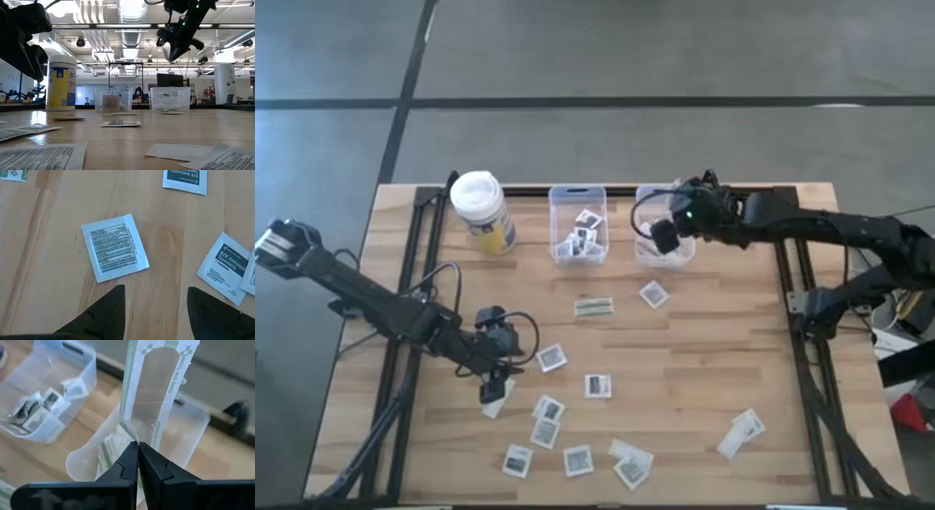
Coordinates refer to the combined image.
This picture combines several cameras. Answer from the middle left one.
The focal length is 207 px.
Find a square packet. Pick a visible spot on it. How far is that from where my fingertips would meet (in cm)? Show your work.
Where the fingertips would meet: pixel (159, 295), depth ≈ 11.0 cm
Square packet: pixel (115, 247), depth ≈ 19.1 cm
Forward = object depth − fingertip depth = 19.1 − 11.0 = 8.1 cm
Right of the fingertips ≈ -3.3 cm
Down from the fingertips ≈ -3.0 cm
Total distance = √(forward² + right² + down²) = √(8.1² + (-3.3)² + (-3.0)²) = 9.2 cm
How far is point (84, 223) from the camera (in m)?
0.196
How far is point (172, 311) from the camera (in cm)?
18.3
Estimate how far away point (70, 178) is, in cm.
20.7
